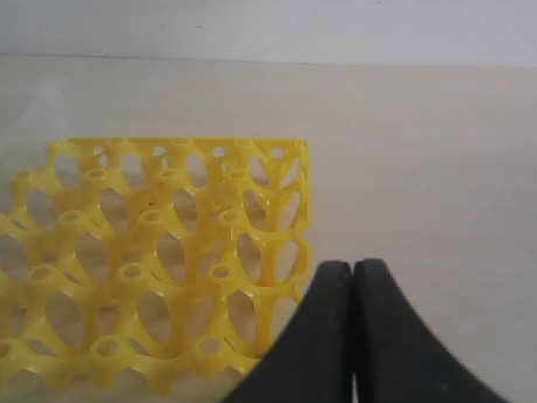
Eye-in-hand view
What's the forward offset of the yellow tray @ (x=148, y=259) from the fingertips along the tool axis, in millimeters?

201 mm ahead.

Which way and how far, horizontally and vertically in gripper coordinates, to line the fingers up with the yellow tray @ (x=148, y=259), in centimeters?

The gripper should go 11.6 cm left and 11.3 cm down.

